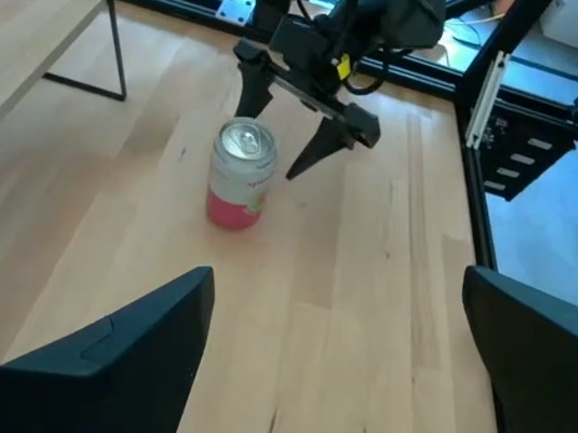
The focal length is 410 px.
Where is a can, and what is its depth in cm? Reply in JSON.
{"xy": [241, 171], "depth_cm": 38.6}
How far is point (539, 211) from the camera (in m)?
1.867
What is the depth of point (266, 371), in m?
0.391
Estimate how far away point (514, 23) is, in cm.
59.5
